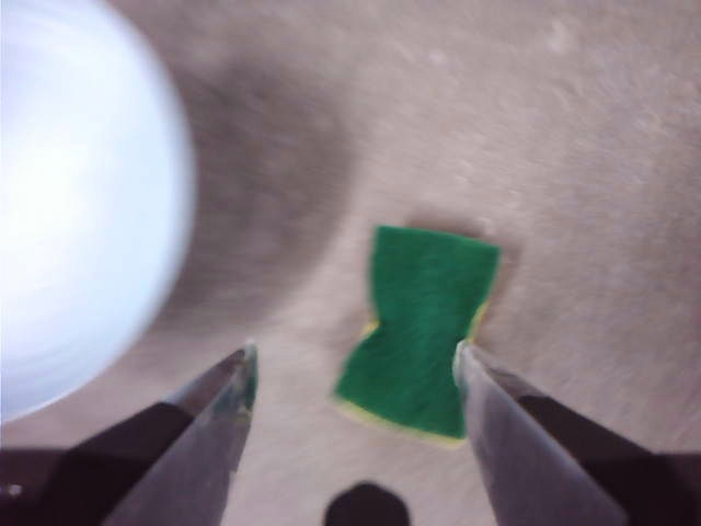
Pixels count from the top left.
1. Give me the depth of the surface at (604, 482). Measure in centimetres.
7.0 cm.
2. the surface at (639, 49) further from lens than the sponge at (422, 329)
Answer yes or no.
Yes.
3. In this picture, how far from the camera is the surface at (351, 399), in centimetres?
24.5 cm.
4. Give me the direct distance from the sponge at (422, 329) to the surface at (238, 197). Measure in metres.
0.154 m.
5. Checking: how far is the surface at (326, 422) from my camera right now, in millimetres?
278 mm.
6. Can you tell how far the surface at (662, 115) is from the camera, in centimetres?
28.2 cm.
